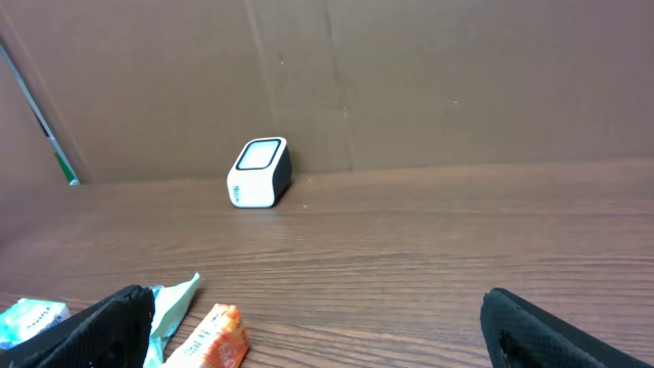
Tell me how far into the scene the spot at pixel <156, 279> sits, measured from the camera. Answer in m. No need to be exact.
Measured from the camera, the spot at pixel <156, 279> is 0.44 m away.
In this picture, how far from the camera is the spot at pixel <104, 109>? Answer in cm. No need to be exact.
The spot at pixel <104, 109> lies at roughly 80 cm from the camera.
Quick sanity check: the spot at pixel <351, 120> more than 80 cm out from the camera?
nope
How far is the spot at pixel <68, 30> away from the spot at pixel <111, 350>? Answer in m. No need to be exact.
The vector from the spot at pixel <68, 30> to the spot at pixel <111, 350> has a length of 0.90 m.
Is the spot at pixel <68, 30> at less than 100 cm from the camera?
yep
